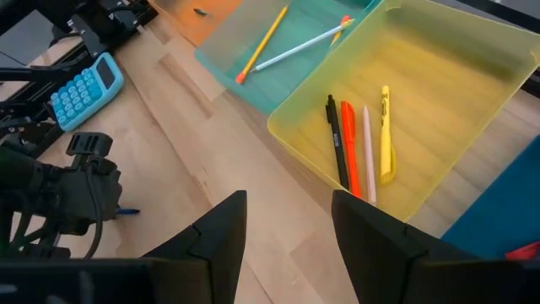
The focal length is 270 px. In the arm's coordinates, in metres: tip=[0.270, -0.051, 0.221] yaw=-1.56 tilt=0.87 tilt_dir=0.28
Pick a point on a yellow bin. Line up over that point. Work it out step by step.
Yellow bin: pixel (452, 59)
Where the gripper would land: (342, 259)
Error right in the picture: about 0.176 m
Error up in the picture: about 0.247 m
Picture right, in the arm's axes = (cos(yaw), sin(yaw)) = (cos(-1.56), sin(-1.56)) = (0.011, -1.000)
Picture up, in the arm's axes = (-sin(yaw), cos(yaw)) = (1.000, 0.011)
Move = error right * picture right + error up * picture up = 0.176 * (0.011, -1.000) + 0.247 * (1.000, 0.011) = (0.249, -0.173) m
New position = tip + move = (0.270, -0.051) + (0.249, -0.173) = (0.519, -0.224) m
Length of the move = sqrt(0.249^2 + (-0.173)^2) = 0.303 m
Lined up to begin with (within 0.02 m)? 0.303 >= 0.02, so no
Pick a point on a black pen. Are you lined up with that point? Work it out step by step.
Black pen: pixel (331, 106)
Where the gripper would land: (342, 259)
Error right in the picture: about 0.008 m (measured in the arm's xy plane; from this camera angle, the point appears left of the landing spot)
Error up in the picture: about 0.199 m
Picture right, in the arm's axes = (cos(yaw), sin(yaw)) = (cos(-1.56), sin(-1.56)) = (0.011, -1.000)
Picture up, in the arm's axes = (-sin(yaw), cos(yaw)) = (1.000, 0.011)
Move = error right * picture right + error up * picture up = 0.008 * (0.011, -1.000) + 0.199 * (1.000, 0.011) = (0.199, -0.006) m
New position = tip + move = (0.270, -0.051) + (0.199, -0.006) = (0.469, -0.057) m
Length of the move = sqrt(0.199^2 + (-0.006)^2) = 0.199 m
Lined up (within 0.02 m)? 0.199 >= 0.02, so no
